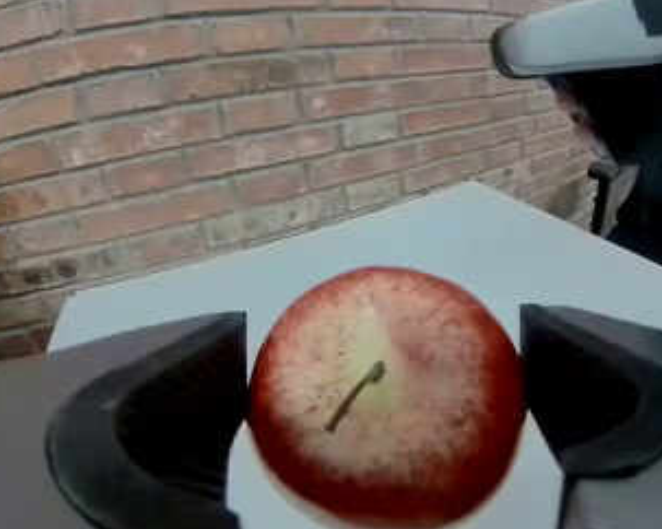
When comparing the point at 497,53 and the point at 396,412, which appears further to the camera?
the point at 497,53

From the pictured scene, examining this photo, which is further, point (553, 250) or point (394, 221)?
point (394, 221)

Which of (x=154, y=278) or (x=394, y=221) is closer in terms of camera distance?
(x=154, y=278)

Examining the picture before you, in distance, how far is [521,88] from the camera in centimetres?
60.4

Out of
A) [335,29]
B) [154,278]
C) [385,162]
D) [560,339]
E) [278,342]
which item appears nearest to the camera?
[560,339]

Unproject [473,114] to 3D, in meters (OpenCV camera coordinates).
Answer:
(0.295, -0.303, 0.591)

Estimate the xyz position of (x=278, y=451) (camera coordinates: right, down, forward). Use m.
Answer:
(-0.016, 0.054, 0.096)

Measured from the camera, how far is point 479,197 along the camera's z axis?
0.606 metres

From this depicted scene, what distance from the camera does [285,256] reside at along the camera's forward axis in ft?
1.773

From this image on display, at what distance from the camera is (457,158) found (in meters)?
0.633

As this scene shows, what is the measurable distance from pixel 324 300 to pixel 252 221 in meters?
0.464

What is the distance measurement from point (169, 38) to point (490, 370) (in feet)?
1.637

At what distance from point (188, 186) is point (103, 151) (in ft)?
0.432

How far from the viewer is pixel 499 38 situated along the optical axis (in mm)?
104

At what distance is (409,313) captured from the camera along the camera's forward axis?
0.320 ft

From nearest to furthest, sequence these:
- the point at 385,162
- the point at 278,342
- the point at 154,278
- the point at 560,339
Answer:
the point at 560,339 → the point at 278,342 → the point at 154,278 → the point at 385,162

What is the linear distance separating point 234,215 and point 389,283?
0.466 meters

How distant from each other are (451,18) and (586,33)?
54.1cm

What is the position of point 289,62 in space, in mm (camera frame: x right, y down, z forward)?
(-72, -293, 429)

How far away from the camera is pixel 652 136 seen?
11.8cm

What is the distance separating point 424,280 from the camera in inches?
4.05

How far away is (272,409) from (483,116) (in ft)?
2.311

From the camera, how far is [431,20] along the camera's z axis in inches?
17.87
